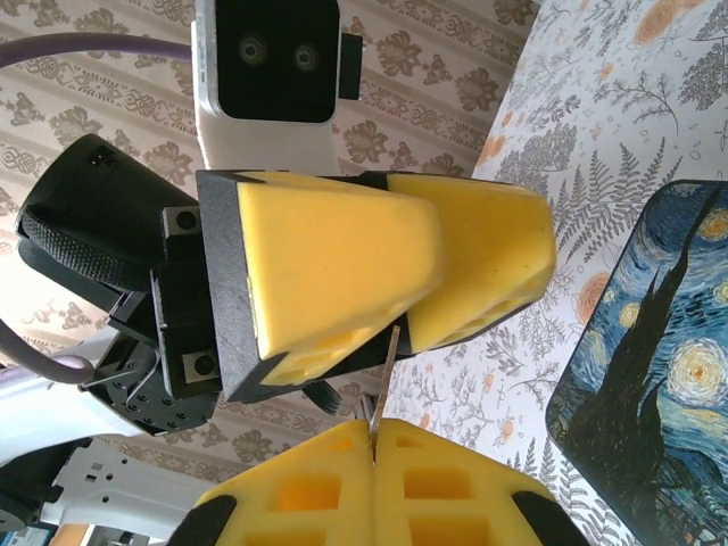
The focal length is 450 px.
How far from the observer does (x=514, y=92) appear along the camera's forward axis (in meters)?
0.595

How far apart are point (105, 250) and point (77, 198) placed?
0.023 meters

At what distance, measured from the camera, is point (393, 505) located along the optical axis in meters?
0.060

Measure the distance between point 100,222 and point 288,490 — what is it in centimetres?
15.7

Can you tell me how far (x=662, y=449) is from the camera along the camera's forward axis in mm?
153

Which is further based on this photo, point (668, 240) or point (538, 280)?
point (668, 240)

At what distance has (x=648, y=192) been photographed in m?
0.302

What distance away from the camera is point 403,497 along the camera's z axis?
62mm

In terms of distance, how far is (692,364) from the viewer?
0.154 meters

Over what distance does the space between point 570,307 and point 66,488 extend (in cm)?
44.5

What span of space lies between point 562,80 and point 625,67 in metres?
0.106

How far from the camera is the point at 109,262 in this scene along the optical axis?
0.185m

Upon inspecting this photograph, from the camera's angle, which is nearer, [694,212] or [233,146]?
[233,146]

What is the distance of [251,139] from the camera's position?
0.477 ft

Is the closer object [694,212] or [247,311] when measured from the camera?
[247,311]

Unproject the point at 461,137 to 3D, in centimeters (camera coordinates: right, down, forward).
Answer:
(15.3, -22.0, 72.1)

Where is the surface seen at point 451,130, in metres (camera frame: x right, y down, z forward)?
(0.135, -0.230, 0.717)
